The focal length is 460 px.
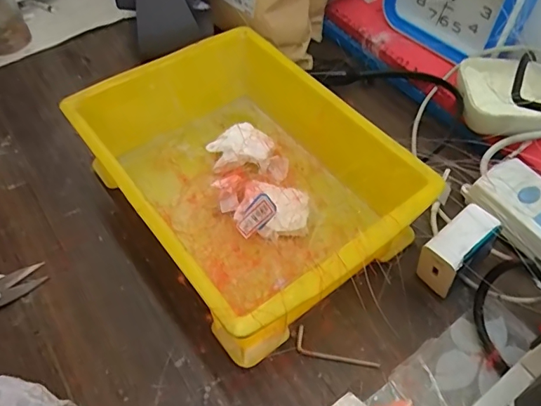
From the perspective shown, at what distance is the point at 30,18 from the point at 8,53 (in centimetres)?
6.7

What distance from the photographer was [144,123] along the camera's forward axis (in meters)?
0.42

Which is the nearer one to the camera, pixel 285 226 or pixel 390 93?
pixel 285 226

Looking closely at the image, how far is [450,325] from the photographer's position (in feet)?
1.06

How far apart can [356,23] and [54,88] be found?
33.6 centimetres

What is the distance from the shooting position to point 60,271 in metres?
0.35

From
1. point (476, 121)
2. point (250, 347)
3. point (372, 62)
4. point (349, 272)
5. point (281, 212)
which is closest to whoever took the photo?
point (349, 272)

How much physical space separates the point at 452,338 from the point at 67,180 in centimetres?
33.6

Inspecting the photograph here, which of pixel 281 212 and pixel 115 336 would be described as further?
pixel 281 212

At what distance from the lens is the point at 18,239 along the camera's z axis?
1.204 ft

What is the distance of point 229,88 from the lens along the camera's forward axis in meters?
0.45

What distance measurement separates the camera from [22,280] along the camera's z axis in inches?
13.53

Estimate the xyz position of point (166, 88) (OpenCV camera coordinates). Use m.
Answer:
(-0.090, -0.100, 0.401)

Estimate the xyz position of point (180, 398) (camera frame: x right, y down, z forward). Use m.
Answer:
(-0.058, 0.127, 0.300)

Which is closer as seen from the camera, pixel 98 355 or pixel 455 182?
pixel 98 355

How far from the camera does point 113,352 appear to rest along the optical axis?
1.021ft

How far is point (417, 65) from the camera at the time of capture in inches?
18.30

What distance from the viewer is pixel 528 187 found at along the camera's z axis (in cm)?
35.4

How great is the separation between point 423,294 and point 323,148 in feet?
0.44

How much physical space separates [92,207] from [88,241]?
0.03m

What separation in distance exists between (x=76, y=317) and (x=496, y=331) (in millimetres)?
297

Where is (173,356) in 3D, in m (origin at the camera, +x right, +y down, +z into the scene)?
(-0.066, 0.104, 0.313)

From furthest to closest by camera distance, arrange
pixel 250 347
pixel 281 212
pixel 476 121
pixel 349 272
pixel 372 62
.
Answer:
1. pixel 372 62
2. pixel 476 121
3. pixel 281 212
4. pixel 250 347
5. pixel 349 272
